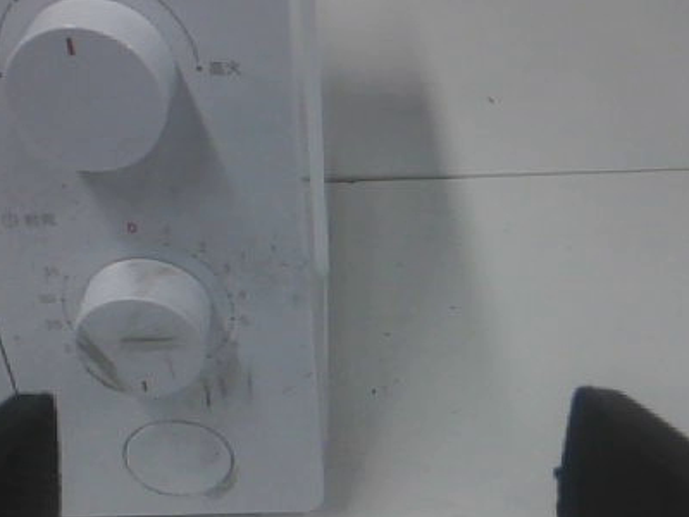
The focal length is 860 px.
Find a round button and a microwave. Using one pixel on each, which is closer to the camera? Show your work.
Round button: pixel (178, 459), depth ≈ 28.1 cm
Microwave: pixel (40, 107), depth ≈ 19.4 cm
Depths: 19.4 < 28.1
Closer to the camera: microwave
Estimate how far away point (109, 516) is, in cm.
32.1
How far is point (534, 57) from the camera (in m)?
0.66
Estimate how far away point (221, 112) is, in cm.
21.3
